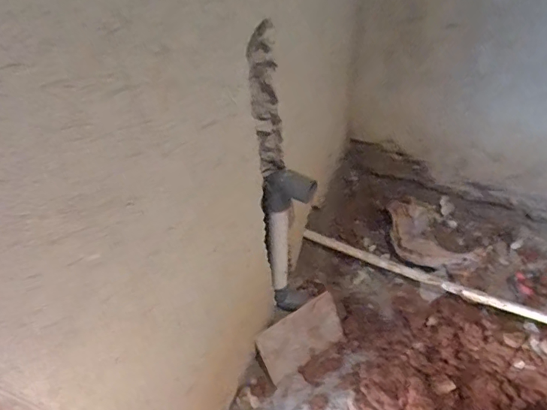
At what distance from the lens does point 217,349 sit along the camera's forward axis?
3.290 ft

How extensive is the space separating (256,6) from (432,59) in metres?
0.707

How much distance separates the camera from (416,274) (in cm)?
140.8

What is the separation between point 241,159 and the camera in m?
0.774

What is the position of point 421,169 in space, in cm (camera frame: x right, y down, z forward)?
(49.4, -11.9, 155.9)

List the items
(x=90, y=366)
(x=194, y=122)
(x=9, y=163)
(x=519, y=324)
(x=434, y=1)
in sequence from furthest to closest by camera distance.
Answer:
(x=519, y=324), (x=434, y=1), (x=194, y=122), (x=90, y=366), (x=9, y=163)

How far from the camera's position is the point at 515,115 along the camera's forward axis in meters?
1.230

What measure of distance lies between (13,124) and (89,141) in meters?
0.086

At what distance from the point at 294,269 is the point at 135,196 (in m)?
0.933

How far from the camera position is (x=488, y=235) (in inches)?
59.80

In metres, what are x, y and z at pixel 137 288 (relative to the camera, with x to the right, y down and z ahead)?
(-0.175, 0.108, 0.598)

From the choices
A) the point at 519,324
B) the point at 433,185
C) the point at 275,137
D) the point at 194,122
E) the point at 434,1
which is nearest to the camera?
the point at 194,122

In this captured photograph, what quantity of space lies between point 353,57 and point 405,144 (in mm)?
406

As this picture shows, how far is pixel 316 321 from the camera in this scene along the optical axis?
4.372ft

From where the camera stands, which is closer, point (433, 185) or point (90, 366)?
point (90, 366)

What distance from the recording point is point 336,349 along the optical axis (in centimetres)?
134.2

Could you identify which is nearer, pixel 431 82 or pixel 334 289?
pixel 431 82

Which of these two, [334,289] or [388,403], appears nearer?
[388,403]

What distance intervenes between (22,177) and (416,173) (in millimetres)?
1391

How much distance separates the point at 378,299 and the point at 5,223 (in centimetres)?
119.5

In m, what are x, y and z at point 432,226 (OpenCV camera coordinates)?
(0.514, 0.069, 1.506)

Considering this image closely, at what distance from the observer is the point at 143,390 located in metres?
0.694

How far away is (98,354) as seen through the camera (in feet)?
1.823
